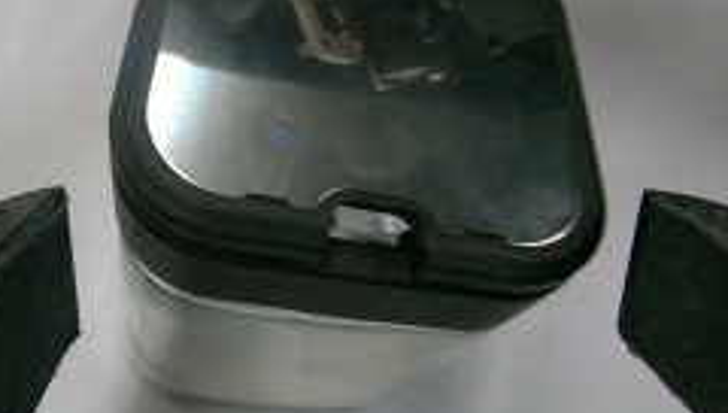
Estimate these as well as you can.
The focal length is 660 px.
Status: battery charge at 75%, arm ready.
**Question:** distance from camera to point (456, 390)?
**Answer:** 17.8 cm

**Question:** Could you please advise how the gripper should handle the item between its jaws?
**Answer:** Center the jaws on its opposite sides and close them gently, keeping it level so that it doesn't slip or tip.

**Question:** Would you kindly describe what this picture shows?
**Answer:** A container with clear-looking sides and a shiny, black-rimmed lid sits on a pale surface between two dark gripper jaws.

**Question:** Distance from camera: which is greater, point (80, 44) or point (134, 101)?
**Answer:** point (80, 44)

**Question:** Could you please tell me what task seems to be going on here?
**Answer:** Probably lining up to grasp a container

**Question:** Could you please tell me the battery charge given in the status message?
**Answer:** 75%

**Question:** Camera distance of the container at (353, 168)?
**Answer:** 9.5 cm

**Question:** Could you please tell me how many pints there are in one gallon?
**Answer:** Eight pints

